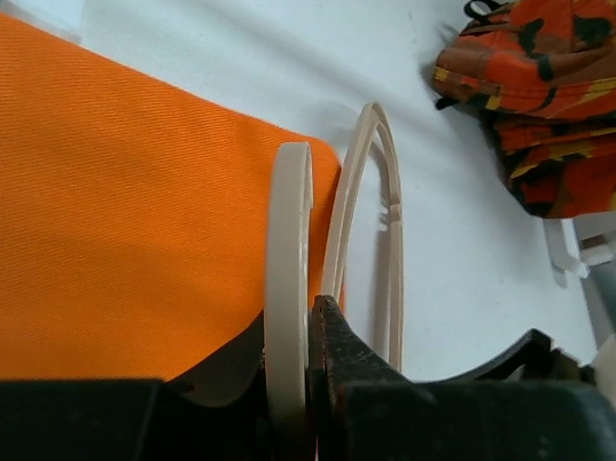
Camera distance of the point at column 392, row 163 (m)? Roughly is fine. 0.35 meters
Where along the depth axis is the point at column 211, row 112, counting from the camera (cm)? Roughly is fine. 22 centimeters
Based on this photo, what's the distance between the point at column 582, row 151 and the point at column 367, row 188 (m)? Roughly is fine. 0.23 meters
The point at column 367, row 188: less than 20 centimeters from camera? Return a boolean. false
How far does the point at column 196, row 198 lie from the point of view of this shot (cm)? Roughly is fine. 21 centimeters
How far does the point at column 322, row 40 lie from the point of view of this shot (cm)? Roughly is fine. 36 centimeters
